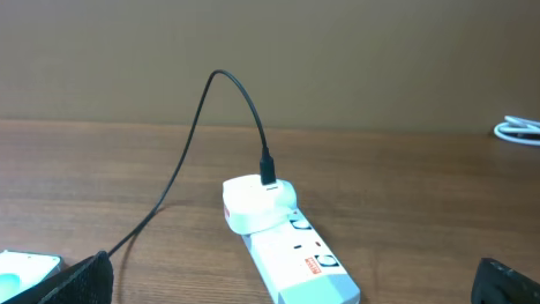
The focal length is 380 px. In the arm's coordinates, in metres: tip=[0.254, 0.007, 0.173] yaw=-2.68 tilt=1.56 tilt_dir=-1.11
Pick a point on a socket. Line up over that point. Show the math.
Socket: pixel (297, 266)
Going straight down, the gripper lands: below the image
Offset right in the image ≈ 0.005 m
Offset up in the image ≈ 0.170 m
Image right, in the arm's axes = (cos(yaw), sin(yaw)) = (cos(-2.68), sin(-2.68)) = (-0.895, -0.445)
Image up, in the arm's axes = (-sin(yaw), cos(yaw)) = (0.445, -0.895)
Move = offset right * image right + offset up * image up = 0.005 * (-0.895, -0.445) + 0.170 * (0.445, -0.895) = (0.071, -0.154) m
Target = tip + move = (0.254, 0.007) + (0.071, -0.154) = (0.325, -0.147) m
Distance to move = sqrt(0.071^2 + (-0.154)^2) = 0.170 m
Lined up already (within 0.02 m)? 0.170 >= 0.02, so no
